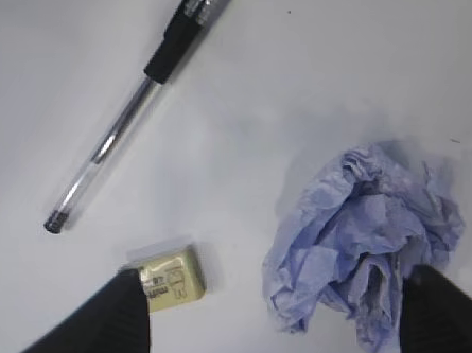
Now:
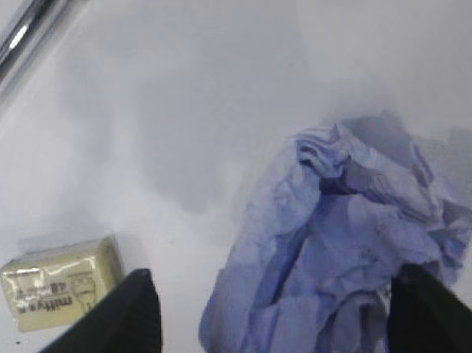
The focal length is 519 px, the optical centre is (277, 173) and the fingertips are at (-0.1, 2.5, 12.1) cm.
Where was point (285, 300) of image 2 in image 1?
[314, 247]
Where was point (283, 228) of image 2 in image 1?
[323, 205]
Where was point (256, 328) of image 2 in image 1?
[292, 258]
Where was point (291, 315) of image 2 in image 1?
[316, 256]
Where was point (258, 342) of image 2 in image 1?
[292, 267]
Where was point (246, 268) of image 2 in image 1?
[293, 221]
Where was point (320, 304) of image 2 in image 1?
[340, 257]
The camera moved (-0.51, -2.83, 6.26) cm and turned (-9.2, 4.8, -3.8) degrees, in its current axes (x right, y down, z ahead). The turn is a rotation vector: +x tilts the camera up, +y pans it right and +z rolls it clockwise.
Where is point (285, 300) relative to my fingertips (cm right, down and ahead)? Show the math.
In image 1: (314, 247)
Lens distortion: small
With the camera's turn undone = (314, 247) rotated by (9.2, -4.8, 3.8) degrees = (268, 164)
Shift in y = 164 - 300 = -136 px
Pixels from centre = 164 - 173 = -9 px
Depth = (focal length × move down - pixels from centre × move ahead) / shift = (519 × (-2.83) - (-9) × 6.26) / (-136) = (-1468.77 - (-56.34)) / (-136) = -1412.43 / (-136) = 10.4 cm
Right of the camera = (x - centre x) × depth / focal length = (285 - 277) × 10.4 / 519 = 0.2 cm
Down from the camera = (y - centre y) × depth / focal length = (300 - 173) × 10.4 / 519 = 2.5 cm
From the fingertips = (right, down, depth) - fingertips = (0.2, 2.5, 10.4) - (-0.1, 2.5, 12.1) = (0.3, 0.0, -1.7) cm
Would closing now pinch that exact spot? yes
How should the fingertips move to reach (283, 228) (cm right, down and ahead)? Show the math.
In image 1: (323, 205)
Lens distortion: small
With the camera's turn undone = (323, 205) rotated by (9.2, -4.8, 3.8) degrees = (280, 123)
Shift in y = 123 - 228 = -105 px
Pixels from centre = 123 - 173 = -50 px
Depth = (focal length × move down - pixels from centre × move ahead) / shift = (519 × (-2.83) - (-50) × 6.26) / (-105) = (-1468.77 - (-313)) / (-105) = -1155.77 / (-105) = 11.0 cm
Right of the camera = (x - centre x) × depth / focal length = (283 - 277) × 11.0 / 519 = 0.1 cm
Down from the camera = (y - centre y) × depth / focal length = (228 - 173) × 11.0 / 519 = 1.2 cm
From the fingertips = (right, down, depth) - fingertips = (0.1, 1.2, 11.0) - (-0.1, 2.5, 12.1) = (0.2, -1.3, -1.1) cm
Would closing now pinch that exact spot? maybe
